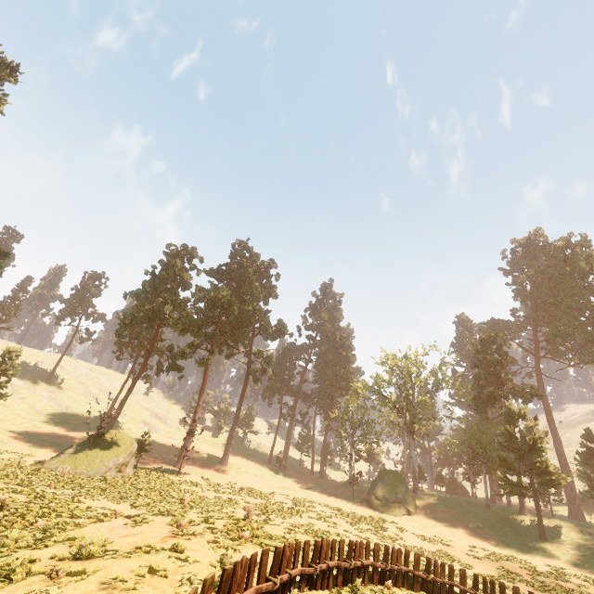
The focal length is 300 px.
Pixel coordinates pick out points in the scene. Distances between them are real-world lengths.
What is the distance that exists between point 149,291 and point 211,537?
131 ft

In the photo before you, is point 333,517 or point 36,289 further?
point 36,289

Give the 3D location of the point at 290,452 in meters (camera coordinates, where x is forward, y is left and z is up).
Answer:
(75.81, 1.54, -39.68)

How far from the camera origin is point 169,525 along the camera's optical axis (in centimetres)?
1151

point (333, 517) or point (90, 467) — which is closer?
point (90, 467)

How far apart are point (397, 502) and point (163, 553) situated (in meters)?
40.3

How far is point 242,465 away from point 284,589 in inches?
1848

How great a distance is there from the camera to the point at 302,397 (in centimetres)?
6550

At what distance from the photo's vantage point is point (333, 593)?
934cm

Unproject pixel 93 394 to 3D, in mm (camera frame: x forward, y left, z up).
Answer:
(63594, 43621, -20966)

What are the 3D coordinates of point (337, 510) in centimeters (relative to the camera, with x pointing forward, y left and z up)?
(3072, -418, -2203)

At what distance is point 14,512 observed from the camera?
42.1 feet

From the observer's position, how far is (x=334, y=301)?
71.4 meters

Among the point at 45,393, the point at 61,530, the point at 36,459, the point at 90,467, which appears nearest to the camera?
the point at 61,530

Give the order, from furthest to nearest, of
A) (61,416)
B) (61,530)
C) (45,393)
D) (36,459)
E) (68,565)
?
(45,393) > (61,416) > (36,459) > (61,530) > (68,565)

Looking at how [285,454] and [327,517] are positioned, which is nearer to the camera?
[327,517]

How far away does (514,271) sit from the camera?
6538cm

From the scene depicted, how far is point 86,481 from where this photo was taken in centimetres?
2206

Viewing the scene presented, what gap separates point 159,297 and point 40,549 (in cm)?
3610

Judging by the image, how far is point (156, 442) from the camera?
167 ft

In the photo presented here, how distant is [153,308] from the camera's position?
3969cm

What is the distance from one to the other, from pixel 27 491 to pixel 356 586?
17.5 m

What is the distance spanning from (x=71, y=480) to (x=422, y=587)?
76.5ft
